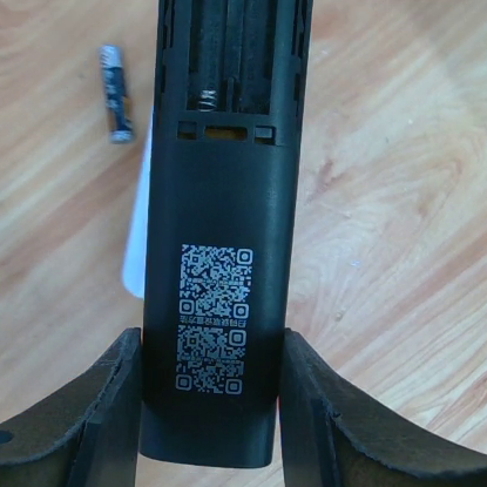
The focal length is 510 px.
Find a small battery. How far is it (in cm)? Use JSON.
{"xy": [114, 75], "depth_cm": 22.6}
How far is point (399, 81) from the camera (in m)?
0.25
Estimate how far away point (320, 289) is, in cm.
25.1
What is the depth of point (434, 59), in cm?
24.9
